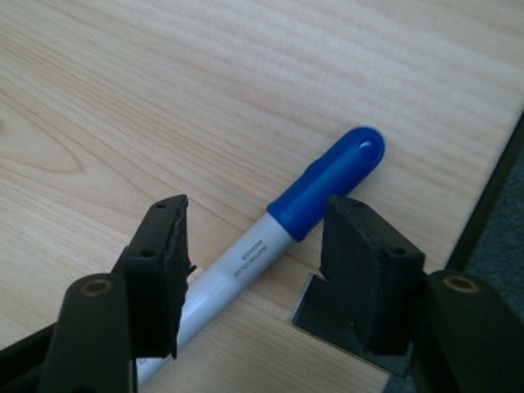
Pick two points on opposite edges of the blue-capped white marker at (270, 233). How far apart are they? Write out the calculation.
Real size ≈ 1.4 cm
Opposite edges: (259, 221), (285, 248)
Size in pixels = √((285 − 259)² + (248 − 221)²) = 37 px
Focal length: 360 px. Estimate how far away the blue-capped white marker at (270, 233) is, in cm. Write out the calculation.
Distance = focal length × real size / size in pixels = 360 × 1.4 / 37 = 13.6 cm
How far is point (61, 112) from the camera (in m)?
0.146
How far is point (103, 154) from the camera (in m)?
0.144
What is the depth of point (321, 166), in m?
0.129
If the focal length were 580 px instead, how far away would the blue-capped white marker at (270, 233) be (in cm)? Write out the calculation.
Distance = focal length × real size / size in pixels = 580 × 1.4 / 37 = 21.9 cm
